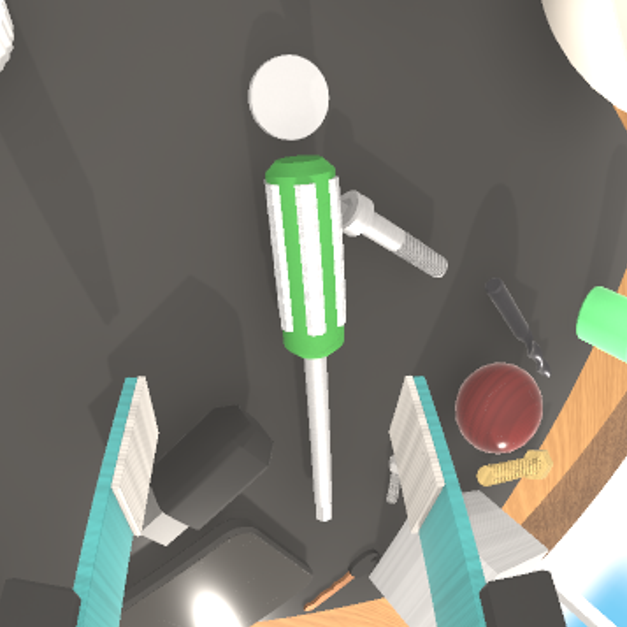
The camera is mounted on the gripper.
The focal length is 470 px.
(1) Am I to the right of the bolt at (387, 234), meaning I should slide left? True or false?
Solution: false
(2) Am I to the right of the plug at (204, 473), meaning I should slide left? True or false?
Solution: true
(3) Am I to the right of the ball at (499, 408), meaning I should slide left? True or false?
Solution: false
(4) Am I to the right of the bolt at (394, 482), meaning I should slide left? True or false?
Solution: false
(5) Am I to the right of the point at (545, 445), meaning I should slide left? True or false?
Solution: false
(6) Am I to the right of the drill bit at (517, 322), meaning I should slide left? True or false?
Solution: false
